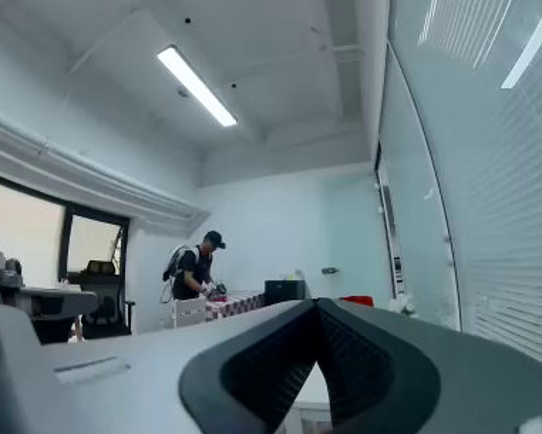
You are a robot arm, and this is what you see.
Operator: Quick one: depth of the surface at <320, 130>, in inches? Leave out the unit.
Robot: 131.0
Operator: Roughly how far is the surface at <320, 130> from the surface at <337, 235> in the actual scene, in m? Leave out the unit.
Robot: 1.801
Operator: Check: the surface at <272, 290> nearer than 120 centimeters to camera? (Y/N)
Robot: N
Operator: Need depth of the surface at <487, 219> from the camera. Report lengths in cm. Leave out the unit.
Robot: 41.1
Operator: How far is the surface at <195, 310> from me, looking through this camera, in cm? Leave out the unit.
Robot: 200.0
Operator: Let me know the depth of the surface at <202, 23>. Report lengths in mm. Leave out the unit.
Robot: 1799
